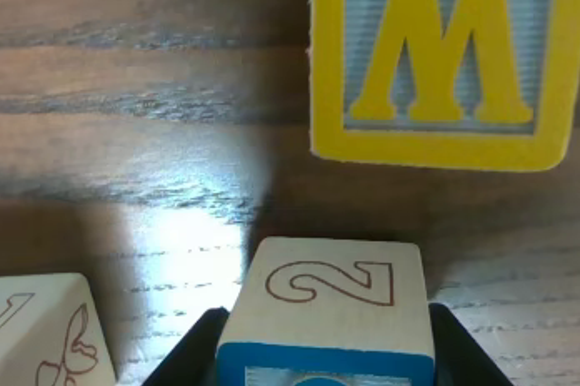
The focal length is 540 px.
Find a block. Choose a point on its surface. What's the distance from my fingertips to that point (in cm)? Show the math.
Where the fingertips would meet: at (314, 349), depth ~ 9.5 cm
Block: at (325, 353), depth ~ 7.4 cm
Ahead = object depth - fingertip depth = 7.4 - 9.5 = -2.1 cm
Right of the fingertips ~ 0.2 cm
Down from the fingertips ~ -0.7 cm
Total distance = sqrt(ahead**2 + right**2 + down**2) = sqrt((-2.1)**2 + 0.2**2 + (-0.7)**2) = 2.2 cm
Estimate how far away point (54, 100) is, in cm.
10.0
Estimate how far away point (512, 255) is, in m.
0.10
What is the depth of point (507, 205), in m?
0.10
